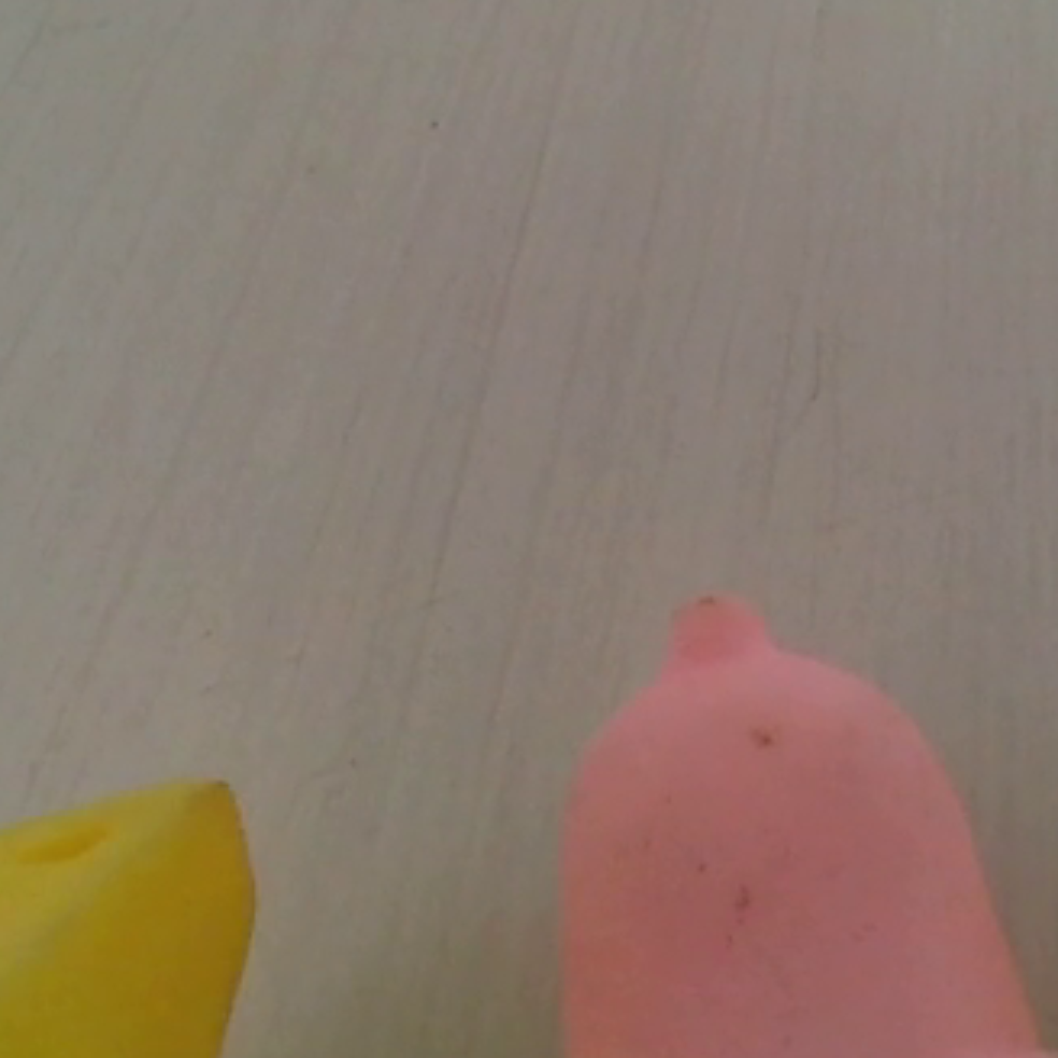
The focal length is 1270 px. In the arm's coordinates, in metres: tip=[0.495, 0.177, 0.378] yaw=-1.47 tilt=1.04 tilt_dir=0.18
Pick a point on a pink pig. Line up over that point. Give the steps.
Pink pig: at (788, 956)
Going straight down, the gripper lands at: (720, 852)
Error right in the image ≈ 0.006 m
Error up in the image ≈ -0.010 m
Image right, in the arm's axes = (cos(yaw), sin(yaw)) = (cos(-1.47), sin(-1.47)) = (0.101, -0.995)
Image up, in the arm's axes = (-sin(yaw), cos(yaw)) = (0.995, 0.101)
Move = error right * image right + error up * image up = 0.006 * (0.101, -0.995) + (-0.010) * (0.995, 0.101) = (-0.009, -0.007) m
Goal = tip + move = (0.495, 0.177) + (-0.009, -0.007) = (0.486, 0.170) m
Distance to move = sqrt((-0.009)^2 + (-0.007)^2) = 0.011 m
Already lined up (within 0.02 m)? 0.011 < 0.02, so yes
